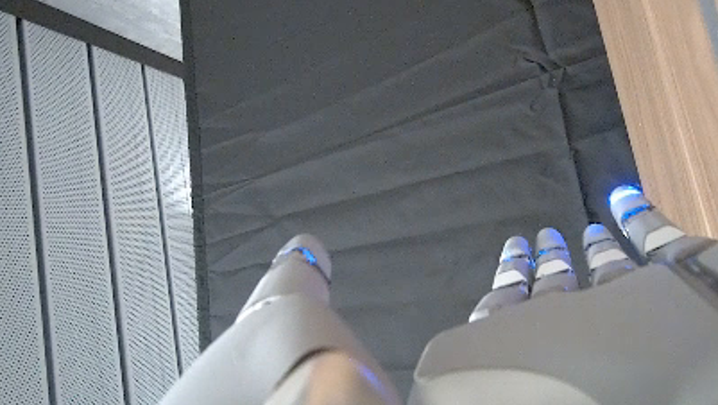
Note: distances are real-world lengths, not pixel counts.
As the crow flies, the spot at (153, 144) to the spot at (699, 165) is 186 cm.
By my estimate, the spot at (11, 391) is 129 cm from the camera.
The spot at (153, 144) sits 178 cm from the camera.
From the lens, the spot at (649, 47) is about 30 cm away.
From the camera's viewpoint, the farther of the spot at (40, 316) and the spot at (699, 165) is the spot at (40, 316).
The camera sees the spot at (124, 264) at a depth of 160 cm.
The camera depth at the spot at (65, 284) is 144 cm.
